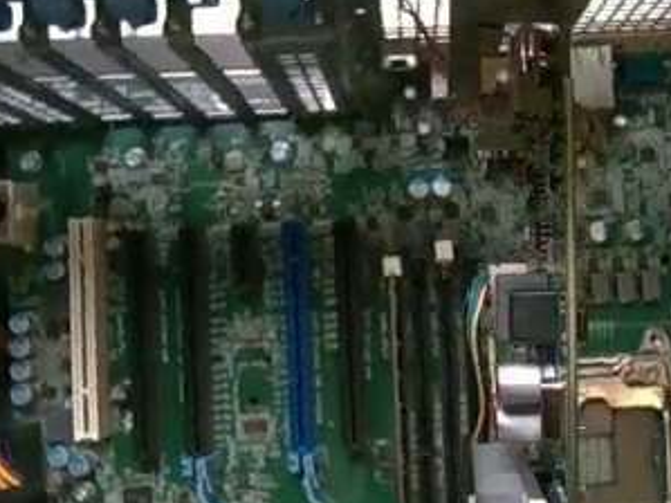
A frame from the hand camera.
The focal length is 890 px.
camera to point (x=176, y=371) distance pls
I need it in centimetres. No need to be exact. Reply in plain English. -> In camera coordinates, point (x=176, y=371) has a depth of 36 cm.
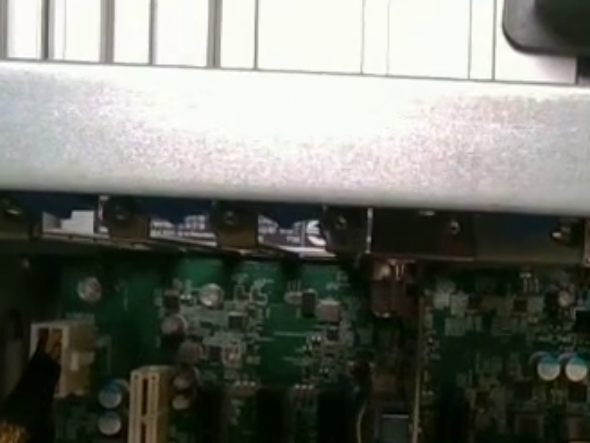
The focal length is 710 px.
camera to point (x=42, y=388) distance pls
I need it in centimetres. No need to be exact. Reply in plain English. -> In camera coordinates, point (x=42, y=388) has a depth of 19 cm.
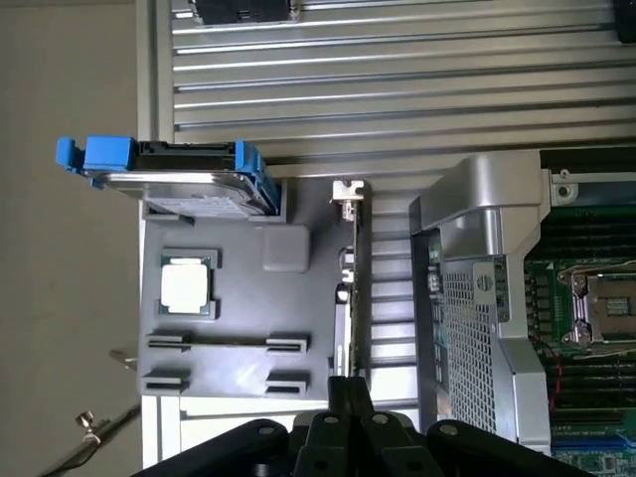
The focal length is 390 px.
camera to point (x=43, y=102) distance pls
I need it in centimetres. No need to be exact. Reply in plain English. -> In camera coordinates, point (x=43, y=102) has a depth of 131 cm.
